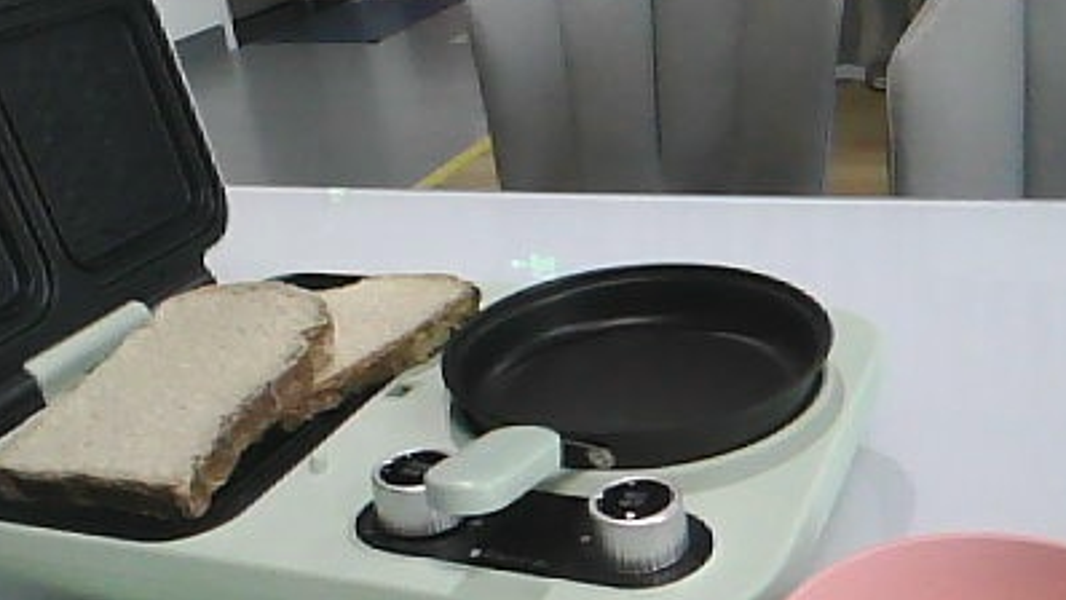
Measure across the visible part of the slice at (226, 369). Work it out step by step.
True size ≈ 13.5 cm
Edge pixels: (76, 502), (313, 293)
Size in pixels = sqrt((313 - 76)^2 + (502 - 293)^2) = 316 px
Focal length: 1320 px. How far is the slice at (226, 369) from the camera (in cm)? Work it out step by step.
Distance = focal length * true size / size in pixels = 1320 * 13.5 / 316 = 56.4 cm
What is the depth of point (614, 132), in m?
1.83
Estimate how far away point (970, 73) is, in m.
1.24
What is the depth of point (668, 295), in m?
0.62
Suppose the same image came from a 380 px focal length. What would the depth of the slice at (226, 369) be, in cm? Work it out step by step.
Distance = focal length * true size / size in pixels = 380 * 13.5 / 316 = 16.2 cm
